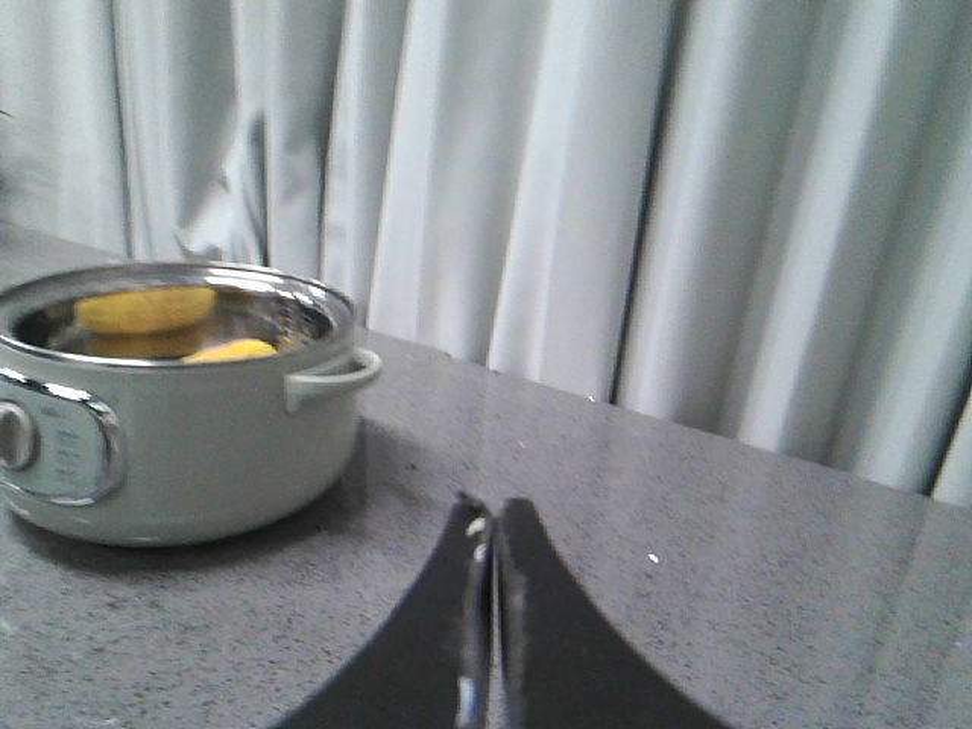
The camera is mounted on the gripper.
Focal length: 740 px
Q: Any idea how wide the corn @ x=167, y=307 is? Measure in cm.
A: The real width of the corn @ x=167, y=307 is roughly 3.4 cm.
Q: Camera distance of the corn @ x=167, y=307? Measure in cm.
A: From the viewpoint of this photo, the corn @ x=167, y=307 is 60.4 cm away.
